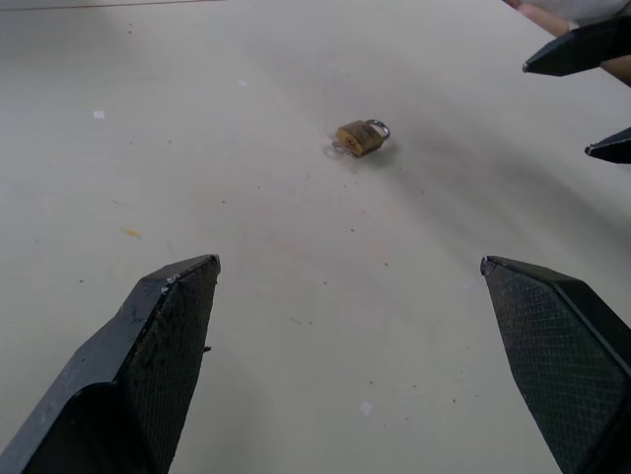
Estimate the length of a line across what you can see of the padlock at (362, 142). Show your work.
Actual span ≈ 2.3 cm
Edges: (355, 121), (366, 154)
Apparent span = √((366 - 355)² + (154 - 121)²) = 35 px
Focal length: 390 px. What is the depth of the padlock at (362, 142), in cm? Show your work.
Depth = focal length × actual span / apparent span = 390 × 2.3 / 35 = 25.6 cm
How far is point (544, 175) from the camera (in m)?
0.311
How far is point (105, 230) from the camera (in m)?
0.164
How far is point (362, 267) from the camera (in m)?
0.197
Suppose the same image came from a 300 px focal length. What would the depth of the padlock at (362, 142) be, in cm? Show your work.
Depth = focal length × actual span / apparent span = 300 × 2.3 / 35 = 19.7 cm
